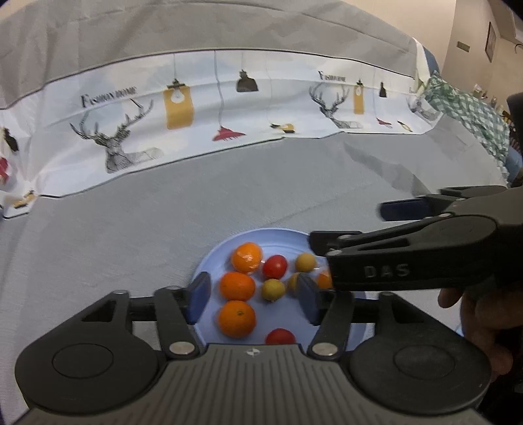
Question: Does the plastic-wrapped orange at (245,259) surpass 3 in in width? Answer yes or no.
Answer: No

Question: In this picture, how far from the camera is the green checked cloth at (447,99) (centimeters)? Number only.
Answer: 80

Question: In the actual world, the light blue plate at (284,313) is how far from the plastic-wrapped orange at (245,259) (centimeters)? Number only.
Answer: 8

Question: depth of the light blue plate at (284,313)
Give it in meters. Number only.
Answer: 0.26

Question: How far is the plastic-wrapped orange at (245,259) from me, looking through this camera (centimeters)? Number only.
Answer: 28

